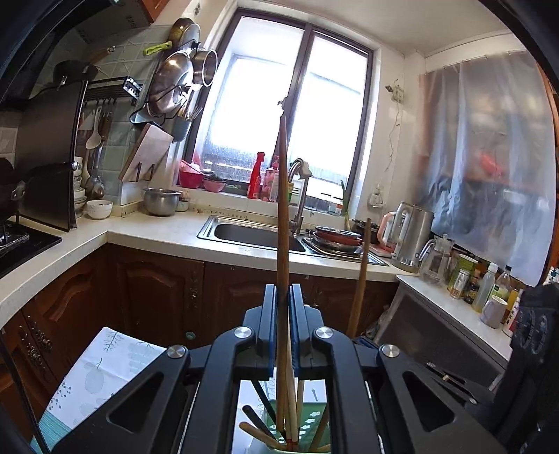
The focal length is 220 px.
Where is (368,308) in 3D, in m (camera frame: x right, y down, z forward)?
(0.391, 0.308, 0.834)

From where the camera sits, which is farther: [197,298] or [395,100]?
[395,100]

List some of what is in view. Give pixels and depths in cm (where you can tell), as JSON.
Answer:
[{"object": "brown wooden chopstick", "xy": [282, 217]}, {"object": "sink", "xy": [259, 236], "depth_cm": 92.5}, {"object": "green utensil holder", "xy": [311, 419], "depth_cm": 16.0}, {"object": "kettle", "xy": [411, 236], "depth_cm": 87.4}]

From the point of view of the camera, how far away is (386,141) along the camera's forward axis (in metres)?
1.215

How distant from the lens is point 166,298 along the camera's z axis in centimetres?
64.3

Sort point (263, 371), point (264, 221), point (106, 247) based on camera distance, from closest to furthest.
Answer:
point (263, 371), point (106, 247), point (264, 221)

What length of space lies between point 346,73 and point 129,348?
187.8 cm

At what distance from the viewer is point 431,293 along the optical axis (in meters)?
0.660

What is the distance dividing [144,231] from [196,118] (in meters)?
0.863

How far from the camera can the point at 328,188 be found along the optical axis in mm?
1390

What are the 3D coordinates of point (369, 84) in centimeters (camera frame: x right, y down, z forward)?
(68.3, -114.2, 120.9)

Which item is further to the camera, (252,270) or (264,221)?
(264,221)

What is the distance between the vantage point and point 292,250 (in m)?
0.804

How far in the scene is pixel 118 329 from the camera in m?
0.637

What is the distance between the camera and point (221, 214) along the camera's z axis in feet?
3.849

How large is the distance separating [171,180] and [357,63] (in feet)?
5.259

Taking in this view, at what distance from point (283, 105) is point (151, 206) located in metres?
1.003

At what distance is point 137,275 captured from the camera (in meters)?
0.608
